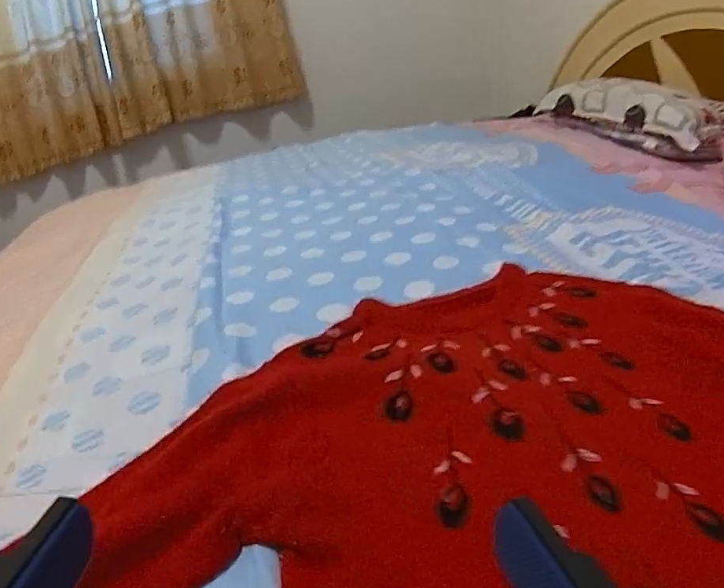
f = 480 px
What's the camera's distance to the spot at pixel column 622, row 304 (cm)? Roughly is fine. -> about 33cm
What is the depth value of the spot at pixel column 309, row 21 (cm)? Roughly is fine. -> about 159cm
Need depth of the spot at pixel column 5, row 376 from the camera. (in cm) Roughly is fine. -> about 35cm
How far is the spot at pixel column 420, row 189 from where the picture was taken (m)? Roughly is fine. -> about 0.65m
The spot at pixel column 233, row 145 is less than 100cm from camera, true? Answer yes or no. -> no
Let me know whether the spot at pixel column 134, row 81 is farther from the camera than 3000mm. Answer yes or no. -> no
